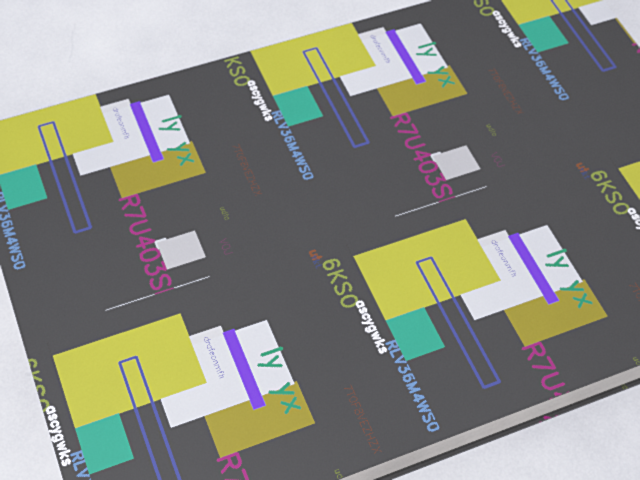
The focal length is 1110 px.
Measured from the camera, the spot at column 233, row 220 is 31.6 cm away.
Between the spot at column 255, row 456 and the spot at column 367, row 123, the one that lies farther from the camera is the spot at column 367, row 123.
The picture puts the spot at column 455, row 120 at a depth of 33.9 cm.
